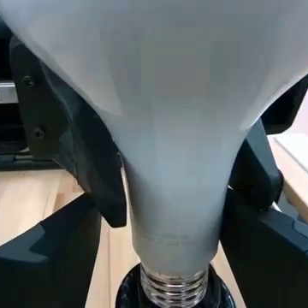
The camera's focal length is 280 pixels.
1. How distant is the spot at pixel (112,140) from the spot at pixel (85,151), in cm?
About 1.0 centimetres apart.
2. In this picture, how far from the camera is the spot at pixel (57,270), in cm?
Looks like 6.1 centimetres.
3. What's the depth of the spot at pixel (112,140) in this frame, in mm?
That's 84 millimetres.
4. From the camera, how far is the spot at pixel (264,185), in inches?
It's roughly 3.4 inches from the lens.
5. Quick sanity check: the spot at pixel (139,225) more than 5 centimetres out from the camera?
yep
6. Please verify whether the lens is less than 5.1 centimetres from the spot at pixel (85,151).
nope
